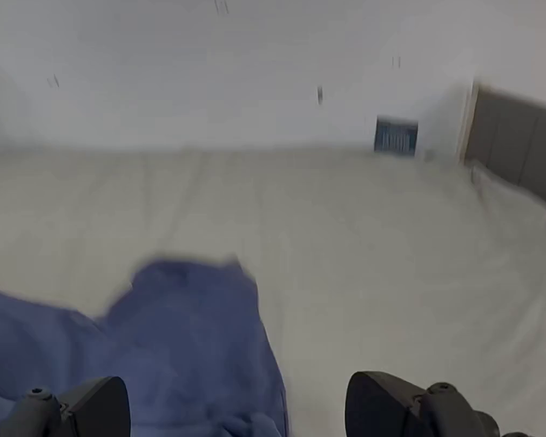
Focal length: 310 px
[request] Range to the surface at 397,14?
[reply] about 89.2 centimeters
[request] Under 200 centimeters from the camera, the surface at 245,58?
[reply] yes
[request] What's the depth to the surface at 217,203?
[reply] about 58.6 centimeters
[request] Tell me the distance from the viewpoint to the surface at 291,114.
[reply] about 104.0 centimeters
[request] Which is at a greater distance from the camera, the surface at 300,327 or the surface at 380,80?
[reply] the surface at 380,80
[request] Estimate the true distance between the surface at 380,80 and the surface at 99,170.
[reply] about 96.6 centimeters
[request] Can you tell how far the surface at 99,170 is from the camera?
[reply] about 73.3 centimeters
